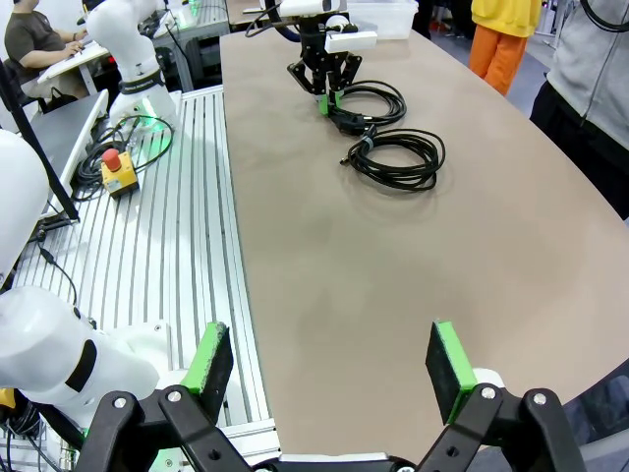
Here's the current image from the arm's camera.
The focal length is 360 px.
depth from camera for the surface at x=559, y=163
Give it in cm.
Somewhere near 52.1 cm.
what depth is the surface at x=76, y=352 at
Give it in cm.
Its depth is about 28.8 cm.
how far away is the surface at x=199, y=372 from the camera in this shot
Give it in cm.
10.3 cm from the camera.
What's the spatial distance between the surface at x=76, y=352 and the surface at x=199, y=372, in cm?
Close to 28.4 cm.
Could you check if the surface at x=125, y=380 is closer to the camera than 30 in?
yes
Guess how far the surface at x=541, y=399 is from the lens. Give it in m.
Estimated at 0.082 m.
